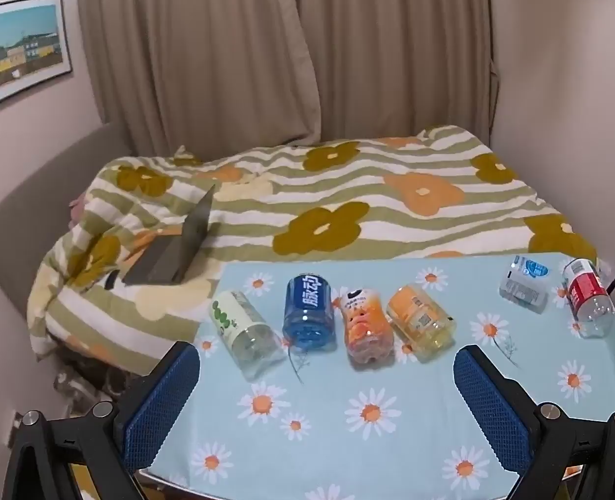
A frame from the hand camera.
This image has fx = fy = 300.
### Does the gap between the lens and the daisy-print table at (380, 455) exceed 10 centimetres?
Yes.

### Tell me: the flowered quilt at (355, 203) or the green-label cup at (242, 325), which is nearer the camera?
The green-label cup is nearer the lens.

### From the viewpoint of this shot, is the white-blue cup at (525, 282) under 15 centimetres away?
No.

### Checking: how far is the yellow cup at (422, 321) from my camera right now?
Looks like 34.0 centimetres.

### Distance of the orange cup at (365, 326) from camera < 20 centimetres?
No.

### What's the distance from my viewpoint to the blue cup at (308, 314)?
Around 37.1 centimetres.

